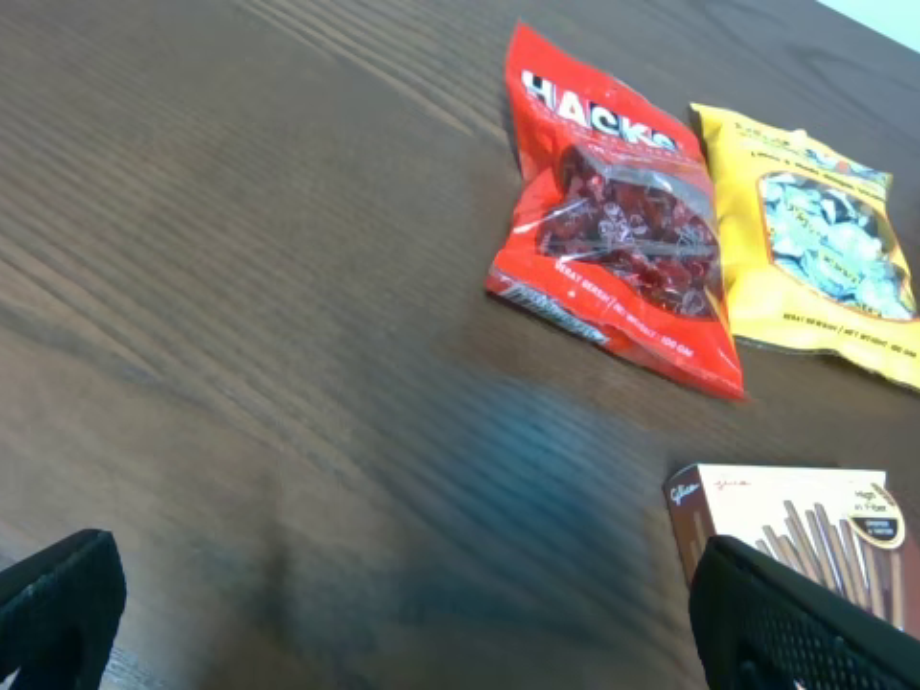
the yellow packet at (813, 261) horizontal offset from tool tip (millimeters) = right by 178
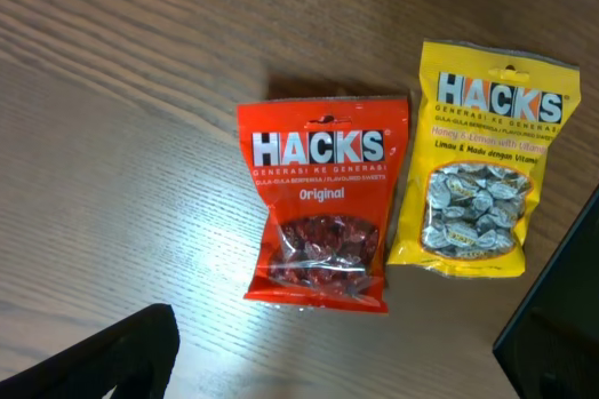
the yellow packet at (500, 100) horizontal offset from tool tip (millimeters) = right by 107
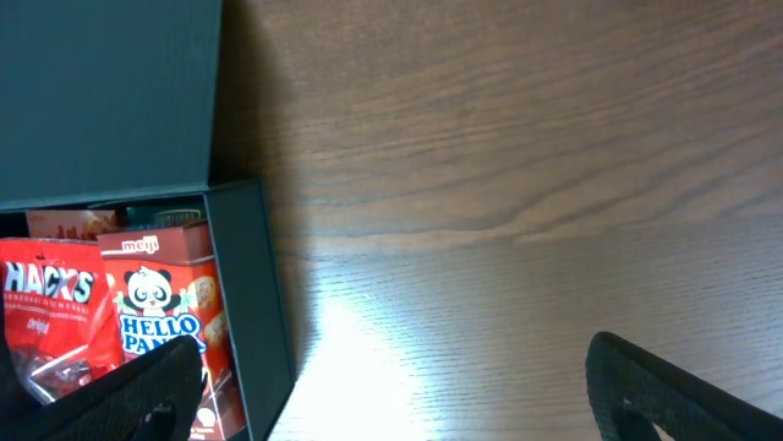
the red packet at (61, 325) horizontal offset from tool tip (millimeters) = left by 229
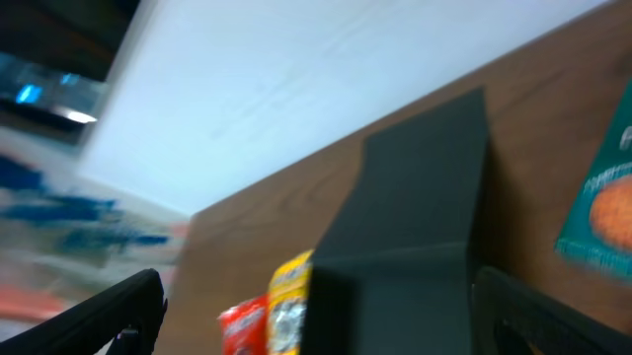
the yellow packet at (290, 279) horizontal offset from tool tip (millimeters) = left by 37
